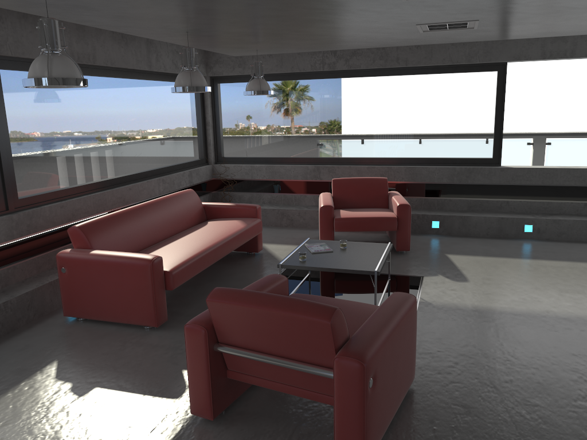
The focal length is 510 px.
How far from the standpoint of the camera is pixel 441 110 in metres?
7.73

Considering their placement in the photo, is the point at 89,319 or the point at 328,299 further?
the point at 89,319

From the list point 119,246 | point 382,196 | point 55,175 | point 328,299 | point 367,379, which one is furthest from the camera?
point 382,196

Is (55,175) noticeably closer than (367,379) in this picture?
No

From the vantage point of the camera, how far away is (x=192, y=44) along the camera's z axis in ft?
19.2

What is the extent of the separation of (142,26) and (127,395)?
3086 millimetres

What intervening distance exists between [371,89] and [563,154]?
4103 mm

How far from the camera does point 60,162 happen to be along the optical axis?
18.6 ft

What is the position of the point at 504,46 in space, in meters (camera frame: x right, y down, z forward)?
(2.95, -2.44, 7.12)

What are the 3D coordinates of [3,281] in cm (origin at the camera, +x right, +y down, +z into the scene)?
(-276, 59, 485)

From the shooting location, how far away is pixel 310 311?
265cm

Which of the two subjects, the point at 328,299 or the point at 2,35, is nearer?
the point at 328,299

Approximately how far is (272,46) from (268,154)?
2.71 meters

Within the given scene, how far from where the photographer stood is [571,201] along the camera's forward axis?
7.29 metres

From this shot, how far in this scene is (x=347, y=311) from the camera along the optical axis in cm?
351

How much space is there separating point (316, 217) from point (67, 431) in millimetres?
5453

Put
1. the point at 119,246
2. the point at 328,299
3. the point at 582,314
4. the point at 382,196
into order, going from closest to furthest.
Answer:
the point at 328,299
the point at 582,314
the point at 119,246
the point at 382,196

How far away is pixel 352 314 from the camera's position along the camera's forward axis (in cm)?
347

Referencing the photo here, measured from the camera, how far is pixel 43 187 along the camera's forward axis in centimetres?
547

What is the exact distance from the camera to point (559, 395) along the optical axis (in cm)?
337

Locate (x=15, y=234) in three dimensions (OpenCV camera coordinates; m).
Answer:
(-2.71, 0.14, 4.96)

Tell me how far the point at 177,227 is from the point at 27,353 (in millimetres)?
2340

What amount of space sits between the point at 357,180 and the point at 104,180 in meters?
3.43
